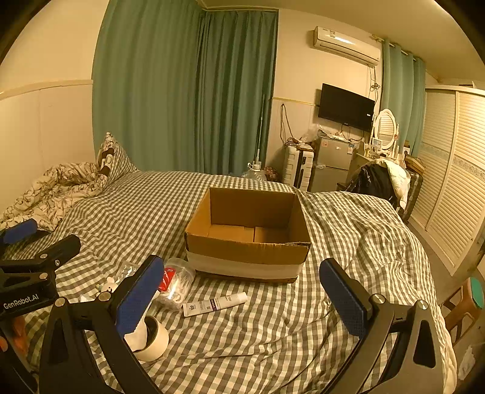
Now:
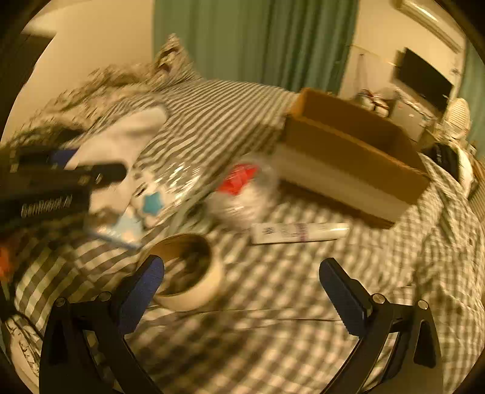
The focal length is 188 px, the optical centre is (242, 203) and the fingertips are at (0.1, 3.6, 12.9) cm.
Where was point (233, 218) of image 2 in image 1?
[169, 302]
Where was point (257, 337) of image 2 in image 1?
[195, 368]
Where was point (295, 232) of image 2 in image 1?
[209, 305]
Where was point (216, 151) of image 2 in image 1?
[152, 252]
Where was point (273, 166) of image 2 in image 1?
[188, 266]
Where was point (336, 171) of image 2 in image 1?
[228, 261]
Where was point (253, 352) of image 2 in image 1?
[194, 376]
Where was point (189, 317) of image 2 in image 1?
[154, 362]
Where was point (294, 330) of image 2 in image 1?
[217, 363]
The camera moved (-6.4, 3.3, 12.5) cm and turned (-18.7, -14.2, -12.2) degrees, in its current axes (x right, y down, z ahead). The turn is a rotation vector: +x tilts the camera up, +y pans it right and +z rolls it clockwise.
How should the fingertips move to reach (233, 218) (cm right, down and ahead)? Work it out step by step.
In image 1: (169, 302)
Lens distortion: too large to triangulate
Depth by eye ≈ 20.1 cm
Right of the camera = (x - centre x) · depth / focal length = (233 - 242) · 20.1 / 188 = -1.0 cm
Down from the camera = (y - centre y) · depth / focal length = (218 - 203) · 20.1 / 188 = 1.6 cm
From the fingertips = (right, down, depth) - fingertips = (-1.0, 1.6, 20.1) - (0.1, 3.6, 12.9) = (-1.1, -2.0, 7.2) cm
If I closed now, would that point be between the fingertips? no
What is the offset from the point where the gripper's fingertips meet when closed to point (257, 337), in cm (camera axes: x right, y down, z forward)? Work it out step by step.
In image 1: (195, 368)
Lens distortion: too large to triangulate
Depth by eye ≈ 12.2 cm
Right of the camera ≈ 1.2 cm
Down from the camera ≈ 10.8 cm
From the fingertips = (right, down, depth) - fingertips = (1.2, 10.8, 12.2) - (0.1, 3.6, 12.9) = (1.1, 7.2, -0.7) cm
If I closed now, would that point be between the fingertips? no
